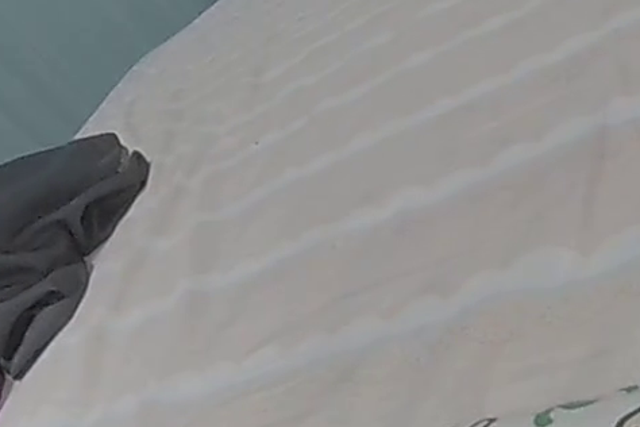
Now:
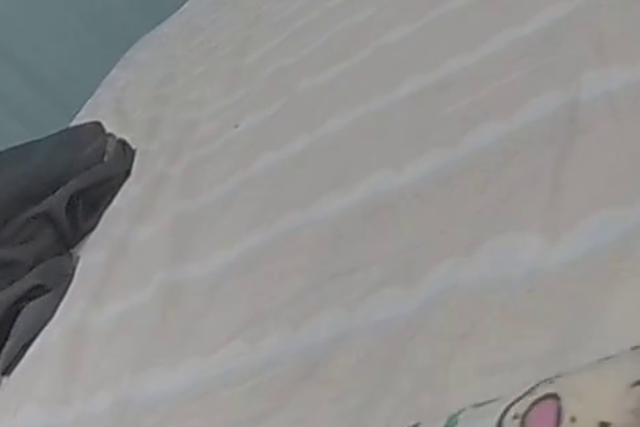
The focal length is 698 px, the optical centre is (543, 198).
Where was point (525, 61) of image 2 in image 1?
[552, 87]
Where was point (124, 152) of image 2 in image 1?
[139, 163]
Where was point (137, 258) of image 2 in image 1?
[157, 267]
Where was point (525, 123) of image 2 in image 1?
[555, 145]
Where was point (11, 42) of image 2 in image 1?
[14, 51]
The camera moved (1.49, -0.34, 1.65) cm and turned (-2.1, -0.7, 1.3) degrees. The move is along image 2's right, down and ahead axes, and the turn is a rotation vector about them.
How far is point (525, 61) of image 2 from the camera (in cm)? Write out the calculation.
Same point in image 1: (552, 87)
Lens distortion: small
Corrected for the turn = (552, 87) rotated by (2.1, 0.7, -1.3) degrees = (558, 60)
Shift in x = 558 - 525 = 33 px
Pixels from centre = 558 - 543 = 15 px
Depth = (focal length · move right - pixels from centre · move ahead) / shift = (698 · 1.49 - 15 · 1.65) / 33 = (1040.02 - 24.75) / 33 = 1015.27 / 33 = 30.8 cm
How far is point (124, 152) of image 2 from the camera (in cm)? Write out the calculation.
Same point in image 1: (139, 163)
Lens distortion: too large to triangulate
Depth ≈ 61.4 cm
